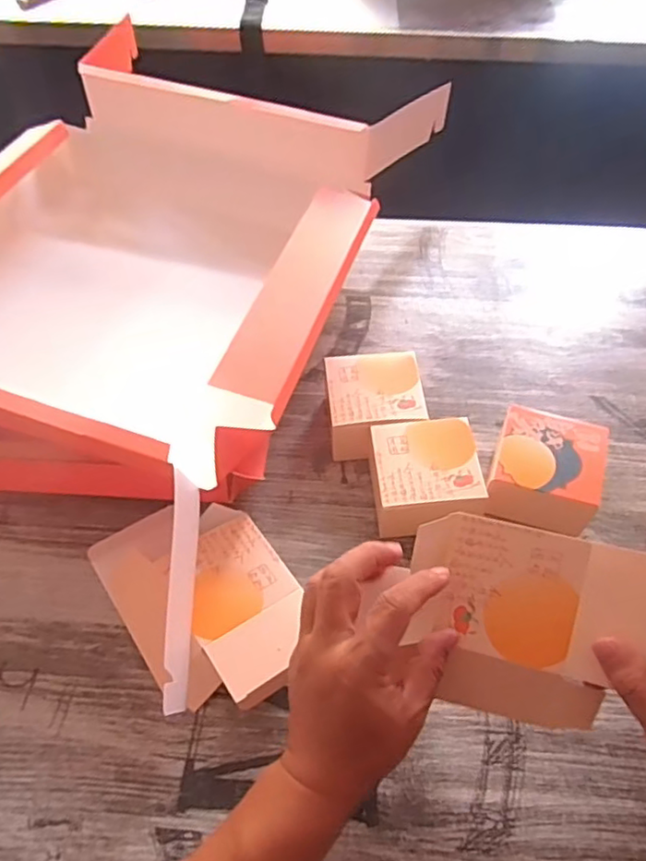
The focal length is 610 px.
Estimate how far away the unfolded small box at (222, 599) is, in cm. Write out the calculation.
Edges: (156, 511), (262, 701)
Actual span: about 17.0 cm
Span in pixels = sqrt((262 - 156)^2 + (701 - 511)^2) = 218 px
Distance = focal length * actual span / span in pixels = 610 * 17.0 / 218 = 47.6 cm
